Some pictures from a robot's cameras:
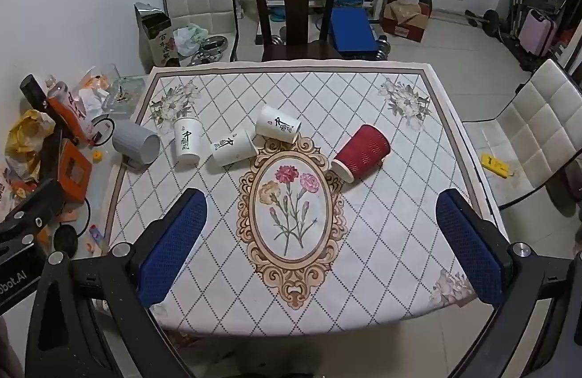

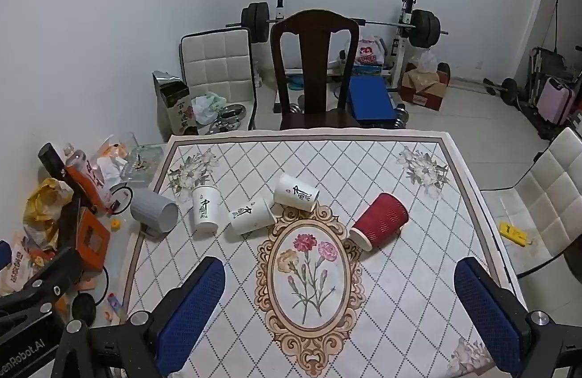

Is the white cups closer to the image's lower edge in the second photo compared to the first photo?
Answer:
yes
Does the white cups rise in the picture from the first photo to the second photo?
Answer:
no
